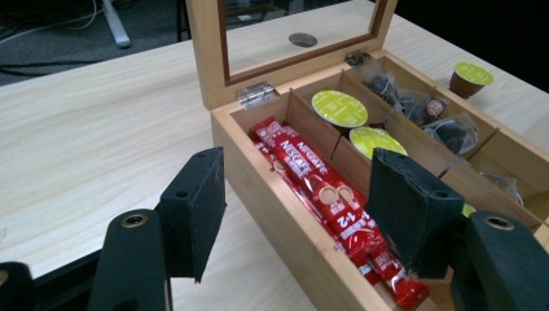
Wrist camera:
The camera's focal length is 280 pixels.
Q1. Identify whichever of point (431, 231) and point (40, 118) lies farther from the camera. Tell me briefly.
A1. Of the pair point (431, 231) and point (40, 118), the one farther out is point (40, 118).

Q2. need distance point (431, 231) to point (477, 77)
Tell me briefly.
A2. From point (431, 231) to point (477, 77) it is 0.414 m.

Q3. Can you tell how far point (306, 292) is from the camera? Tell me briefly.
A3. From where the picture was taken, point (306, 292) is about 0.219 m away.

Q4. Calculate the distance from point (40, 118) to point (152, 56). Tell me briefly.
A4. The estimated distance from point (152, 56) to point (40, 118) is 0.165 m.

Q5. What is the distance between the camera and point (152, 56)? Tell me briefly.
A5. The depth of point (152, 56) is 0.412 m.

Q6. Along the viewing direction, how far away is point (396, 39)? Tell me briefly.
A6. Point (396, 39) lies at roughly 0.513 m from the camera.

